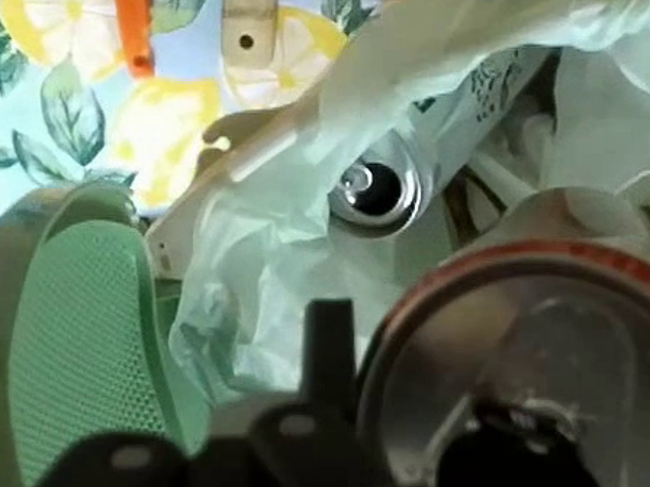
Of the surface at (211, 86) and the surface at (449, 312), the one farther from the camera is the surface at (211, 86).
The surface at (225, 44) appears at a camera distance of 548mm.
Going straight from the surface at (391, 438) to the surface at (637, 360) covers 37mm.
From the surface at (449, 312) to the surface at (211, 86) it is 434mm.
